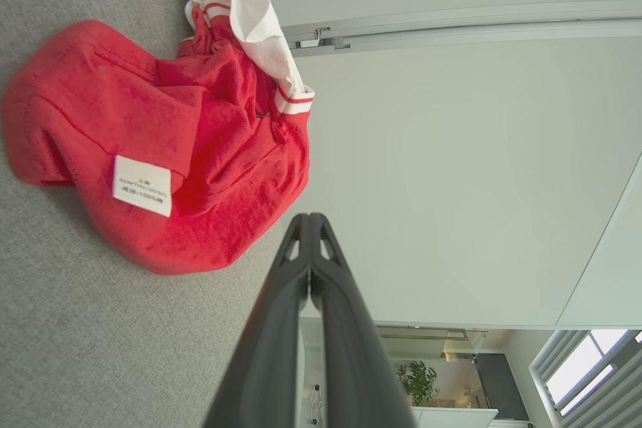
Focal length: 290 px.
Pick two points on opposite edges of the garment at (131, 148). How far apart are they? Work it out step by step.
Actual size ≈ 18.2 cm
Edges: (13, 172), (309, 113)
Size in pixels = √((309 - 13)² + (172 - 113)²) = 302 px
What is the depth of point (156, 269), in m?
0.159
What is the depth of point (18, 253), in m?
0.112
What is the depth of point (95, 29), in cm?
12.5
